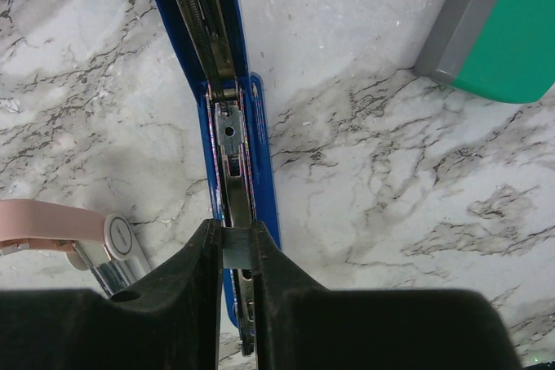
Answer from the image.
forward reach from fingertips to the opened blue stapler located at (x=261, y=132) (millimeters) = 43
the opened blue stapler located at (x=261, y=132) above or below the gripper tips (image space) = above
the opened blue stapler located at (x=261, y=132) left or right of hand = right
